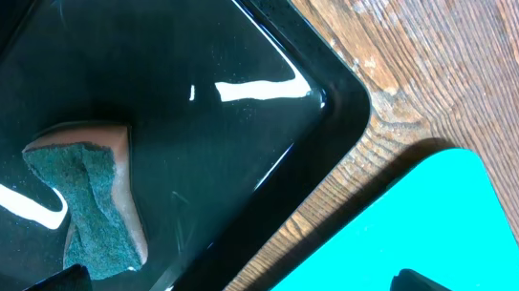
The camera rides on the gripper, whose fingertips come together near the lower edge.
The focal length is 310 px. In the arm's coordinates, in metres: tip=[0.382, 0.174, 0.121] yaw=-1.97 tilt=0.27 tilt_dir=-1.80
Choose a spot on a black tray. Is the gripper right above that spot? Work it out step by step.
Black tray: at (318, 120)
Where the gripper would land: (191, 149)
Gap right in the picture: about 0.089 m
Gap up in the picture: about 0.016 m
Picture right, in the arm's axes = (cos(yaw), sin(yaw)) = (cos(-1.97), sin(-1.97)) = (-0.389, -0.921)
Picture up, in the arm's axes = (-sin(yaw), cos(yaw)) = (0.921, -0.389)
Move = gap right * picture right + gap up * picture up = 0.089 * (-0.389, -0.921) + 0.016 * (0.921, -0.389) = (-0.020, -0.088) m
New position = tip + move = (0.382, 0.174) + (-0.020, -0.088) = (0.362, 0.086) m
Distance to move = sqrt((-0.020)^2 + (-0.088)^2) = 0.090 m
Lined up (within 0.02 m)? 0.090 >= 0.02, so no
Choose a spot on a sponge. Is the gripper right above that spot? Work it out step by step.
Sponge: at (75, 157)
Where the gripper would land: (191, 149)
Gap right in the picture: about -0.063 m
Gap up in the picture: about 0.011 m (as if seen from straight overhead; perspective puts the point's pixel below the landing spot)
Picture right, in the arm's axes = (cos(yaw), sin(yaw)) = (cos(-1.97), sin(-1.97)) = (-0.389, -0.921)
Picture up, in the arm's axes = (-sin(yaw), cos(yaw)) = (0.921, -0.389)
Move = gap right * picture right + gap up * picture up = -0.063 * (-0.389, -0.921) + 0.011 * (0.921, -0.389) = (0.035, 0.054) m
New position = tip + move = (0.382, 0.174) + (0.035, 0.054) = (0.417, 0.228) m
Distance to move = sqrt(0.035^2 + 0.054^2) = 0.064 m
Lined up (within 0.02 m)? 0.064 >= 0.02, so no
